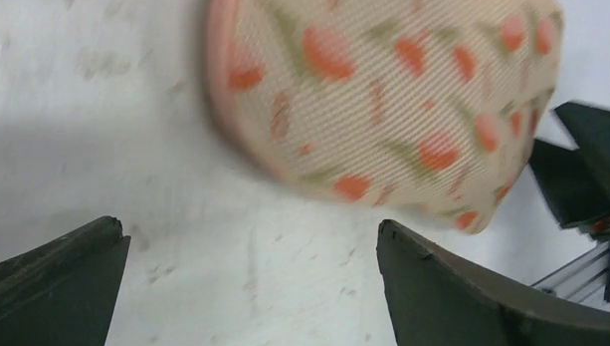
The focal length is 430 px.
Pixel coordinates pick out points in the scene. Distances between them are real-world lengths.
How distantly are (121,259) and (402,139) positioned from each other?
145 mm

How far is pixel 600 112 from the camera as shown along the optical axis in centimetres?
30.0

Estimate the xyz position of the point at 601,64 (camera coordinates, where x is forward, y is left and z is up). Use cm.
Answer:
(54.2, -34.9, 12.8)

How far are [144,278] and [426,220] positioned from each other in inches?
8.92

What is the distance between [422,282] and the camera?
0.353 ft

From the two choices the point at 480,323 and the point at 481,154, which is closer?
the point at 480,323

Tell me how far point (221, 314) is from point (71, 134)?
12.2 cm

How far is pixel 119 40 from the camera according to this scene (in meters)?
0.18

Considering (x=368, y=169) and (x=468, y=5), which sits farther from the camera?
(x=468, y=5)

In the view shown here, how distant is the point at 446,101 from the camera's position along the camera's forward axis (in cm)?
23.8

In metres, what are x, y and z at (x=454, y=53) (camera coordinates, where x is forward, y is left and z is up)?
(0.243, -0.081, 0.065)

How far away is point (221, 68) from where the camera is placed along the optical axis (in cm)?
17.7

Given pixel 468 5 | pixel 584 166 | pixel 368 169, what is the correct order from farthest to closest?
1. pixel 584 166
2. pixel 468 5
3. pixel 368 169

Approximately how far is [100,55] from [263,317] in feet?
0.54

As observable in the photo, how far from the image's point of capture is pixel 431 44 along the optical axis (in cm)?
23.1

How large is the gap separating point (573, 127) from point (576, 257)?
35.2 centimetres

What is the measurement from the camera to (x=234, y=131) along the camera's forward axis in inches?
7.71

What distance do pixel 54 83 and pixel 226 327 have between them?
150 mm

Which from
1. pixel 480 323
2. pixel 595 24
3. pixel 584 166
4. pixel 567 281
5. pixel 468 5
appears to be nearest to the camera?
pixel 480 323

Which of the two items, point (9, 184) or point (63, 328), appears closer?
point (63, 328)

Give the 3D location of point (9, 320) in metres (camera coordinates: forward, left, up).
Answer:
(0.077, 0.057, -0.028)

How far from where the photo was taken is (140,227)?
193 mm

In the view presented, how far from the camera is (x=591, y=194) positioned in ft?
1.22
